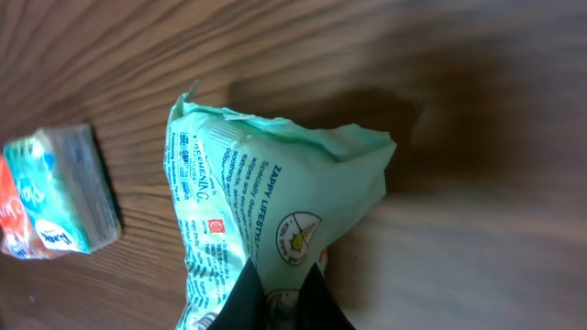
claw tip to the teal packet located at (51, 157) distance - 5.9 inches.
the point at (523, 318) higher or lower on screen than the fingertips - Lower.
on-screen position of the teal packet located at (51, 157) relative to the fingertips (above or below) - Above.
